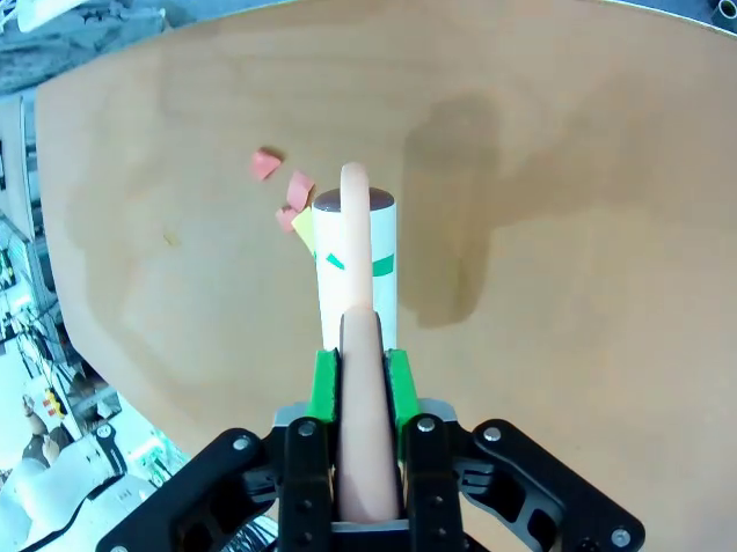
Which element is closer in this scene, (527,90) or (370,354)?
(370,354)

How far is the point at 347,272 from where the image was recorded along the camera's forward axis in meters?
0.183

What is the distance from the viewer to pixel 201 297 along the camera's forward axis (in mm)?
434

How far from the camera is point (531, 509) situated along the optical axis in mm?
91

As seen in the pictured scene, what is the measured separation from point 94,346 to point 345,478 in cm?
82.2

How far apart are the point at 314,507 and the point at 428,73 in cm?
24.0

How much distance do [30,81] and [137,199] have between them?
54.55 inches

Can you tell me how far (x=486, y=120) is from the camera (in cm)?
22.8

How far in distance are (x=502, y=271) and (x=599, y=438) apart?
138mm

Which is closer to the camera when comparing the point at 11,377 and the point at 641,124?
the point at 641,124

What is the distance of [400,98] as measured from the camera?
9.95 inches

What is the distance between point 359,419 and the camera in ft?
0.398

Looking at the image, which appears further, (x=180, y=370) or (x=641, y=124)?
(x=180, y=370)

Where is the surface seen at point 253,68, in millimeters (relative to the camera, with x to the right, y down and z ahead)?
(-94, -171, 308)

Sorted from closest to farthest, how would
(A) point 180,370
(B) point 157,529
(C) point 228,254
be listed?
(B) point 157,529, (C) point 228,254, (A) point 180,370

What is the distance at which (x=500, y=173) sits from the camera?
23.3 centimetres

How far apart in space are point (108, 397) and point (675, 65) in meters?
2.834

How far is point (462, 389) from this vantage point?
292 mm

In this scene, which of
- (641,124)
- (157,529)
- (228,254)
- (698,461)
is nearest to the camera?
(157,529)

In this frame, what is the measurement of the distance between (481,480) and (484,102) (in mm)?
203

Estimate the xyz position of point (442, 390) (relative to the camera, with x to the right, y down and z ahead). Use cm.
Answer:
(5.5, 8.5, 30.2)

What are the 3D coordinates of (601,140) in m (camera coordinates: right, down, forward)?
(0.127, -0.074, 0.196)

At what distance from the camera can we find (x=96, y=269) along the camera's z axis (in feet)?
1.942
